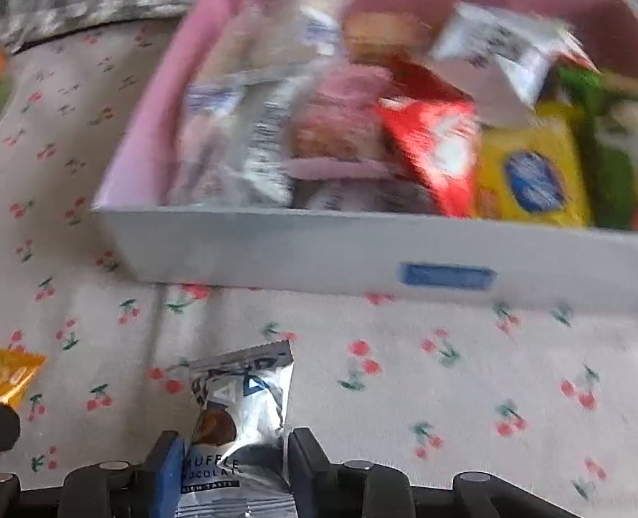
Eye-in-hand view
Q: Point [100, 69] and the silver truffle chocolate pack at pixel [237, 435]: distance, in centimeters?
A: I get 29.2 centimeters.
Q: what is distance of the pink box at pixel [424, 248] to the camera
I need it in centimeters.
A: 17.1 centimeters.
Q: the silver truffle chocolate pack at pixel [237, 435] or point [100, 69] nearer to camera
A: Looks like the silver truffle chocolate pack at pixel [237, 435].
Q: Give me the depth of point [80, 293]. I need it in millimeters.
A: I'd say 218 millimeters.
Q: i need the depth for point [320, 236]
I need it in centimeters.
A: About 17.3 centimeters.
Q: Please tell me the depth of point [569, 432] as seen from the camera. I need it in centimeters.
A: 16.1 centimeters or so.
